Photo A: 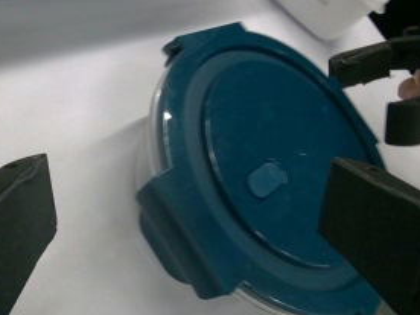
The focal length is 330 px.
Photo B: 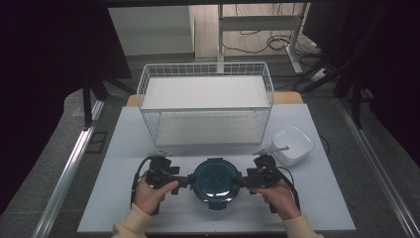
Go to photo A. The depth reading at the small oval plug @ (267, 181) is 5.5 inches.
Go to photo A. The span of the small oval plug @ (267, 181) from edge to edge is 0.4 inches.
